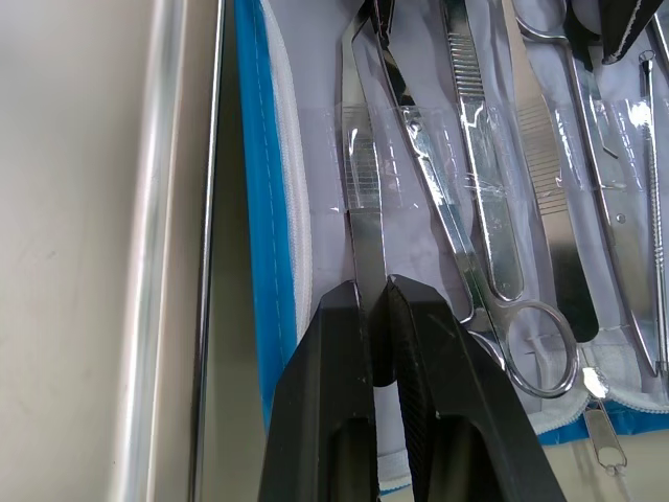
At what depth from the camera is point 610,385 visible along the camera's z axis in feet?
0.370

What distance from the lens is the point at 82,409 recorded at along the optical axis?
0.386 ft

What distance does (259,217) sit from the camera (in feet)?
0.340

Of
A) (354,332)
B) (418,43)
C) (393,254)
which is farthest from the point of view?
(418,43)

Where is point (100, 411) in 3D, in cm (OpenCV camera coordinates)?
(-6.8, 4.7, 11.7)

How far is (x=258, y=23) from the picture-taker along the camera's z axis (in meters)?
0.118

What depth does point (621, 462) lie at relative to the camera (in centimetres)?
11.7

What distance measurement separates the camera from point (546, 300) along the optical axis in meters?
0.114

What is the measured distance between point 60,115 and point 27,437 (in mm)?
101

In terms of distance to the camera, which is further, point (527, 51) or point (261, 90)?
point (527, 51)

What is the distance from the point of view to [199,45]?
0.135 meters

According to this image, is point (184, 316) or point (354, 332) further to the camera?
point (184, 316)

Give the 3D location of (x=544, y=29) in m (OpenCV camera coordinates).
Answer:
(0.071, -0.075, 0.139)

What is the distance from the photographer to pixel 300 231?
0.340ft

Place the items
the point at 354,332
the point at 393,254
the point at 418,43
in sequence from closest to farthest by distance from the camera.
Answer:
the point at 354,332 → the point at 393,254 → the point at 418,43

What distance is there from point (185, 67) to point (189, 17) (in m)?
0.019

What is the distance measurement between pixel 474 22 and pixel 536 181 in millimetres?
60

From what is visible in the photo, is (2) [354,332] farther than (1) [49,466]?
No

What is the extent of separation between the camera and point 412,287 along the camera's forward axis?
8.9cm

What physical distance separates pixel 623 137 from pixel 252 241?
0.123m

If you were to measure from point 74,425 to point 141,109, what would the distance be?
100 millimetres

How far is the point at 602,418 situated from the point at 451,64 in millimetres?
116

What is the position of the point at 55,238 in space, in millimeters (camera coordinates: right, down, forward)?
(-88, -3, 127)
